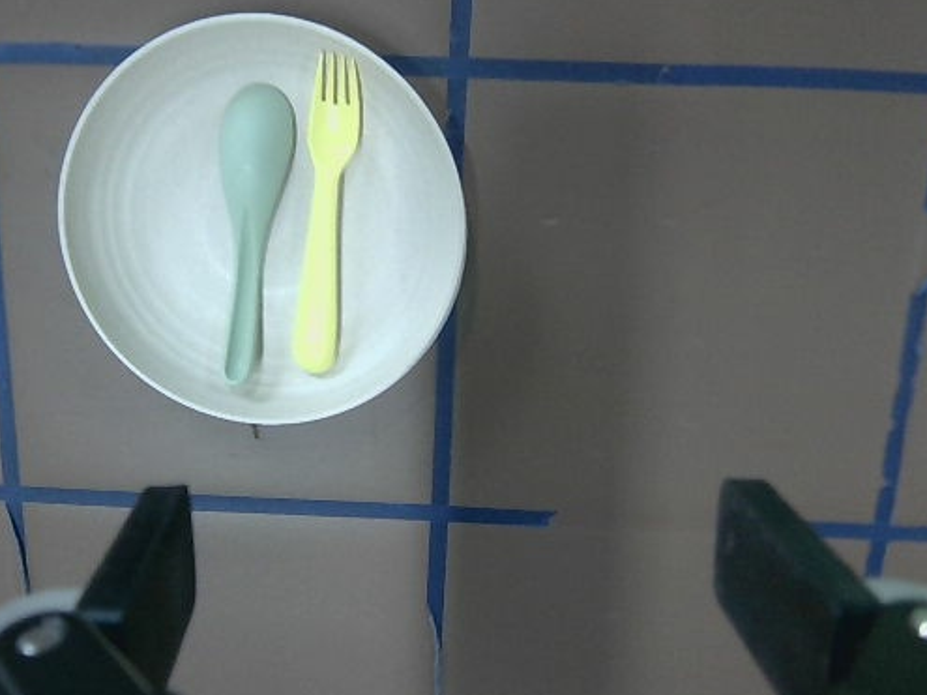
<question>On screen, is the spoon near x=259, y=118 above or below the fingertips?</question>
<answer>Above</answer>
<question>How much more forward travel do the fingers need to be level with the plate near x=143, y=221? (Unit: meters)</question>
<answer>0.286 m</answer>
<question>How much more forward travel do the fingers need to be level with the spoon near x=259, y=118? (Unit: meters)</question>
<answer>0.279 m</answer>
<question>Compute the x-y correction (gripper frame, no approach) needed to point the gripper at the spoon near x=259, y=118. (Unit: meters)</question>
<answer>Left by 0.081 m and up by 0.062 m</answer>
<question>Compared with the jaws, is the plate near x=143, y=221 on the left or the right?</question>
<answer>Left</answer>
